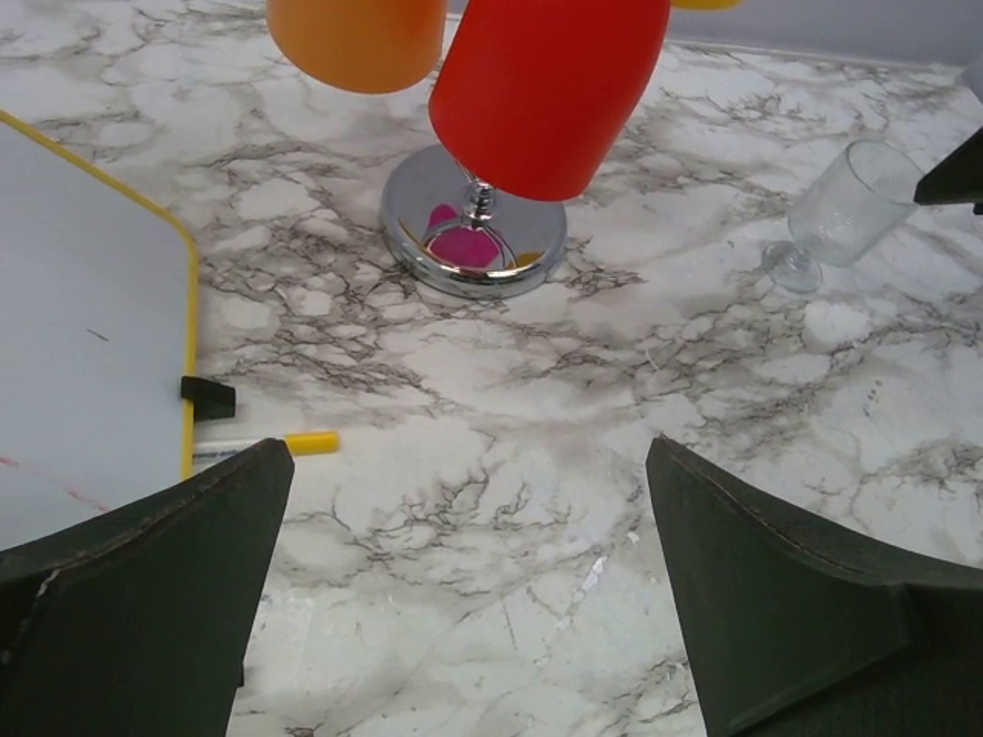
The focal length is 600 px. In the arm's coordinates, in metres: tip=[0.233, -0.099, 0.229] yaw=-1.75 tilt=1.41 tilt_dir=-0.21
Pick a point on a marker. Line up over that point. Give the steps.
Marker: at (301, 444)
Going straight down, the gripper lands at: (402, 605)
Offset right in the picture ~ -0.068 m
Offset up in the picture ~ 0.087 m
Picture right, in the arm's axes = (cos(yaw), sin(yaw)) = (cos(-1.75), sin(-1.75)) = (-0.178, -0.984)
Picture up, in the arm's axes = (-sin(yaw), cos(yaw)) = (0.984, -0.178)
Move = offset right * picture right + offset up * picture up = -0.068 * (-0.178, -0.984) + 0.087 * (0.984, -0.178) = (0.098, 0.051) m
New position = tip + move = (0.233, -0.099) + (0.098, 0.051) = (0.331, -0.048) m
Distance to move = sqrt(0.098**2 + 0.051**2) = 0.110 m
Lined up already (within 0.02 m)? 0.110 >= 0.02, so no
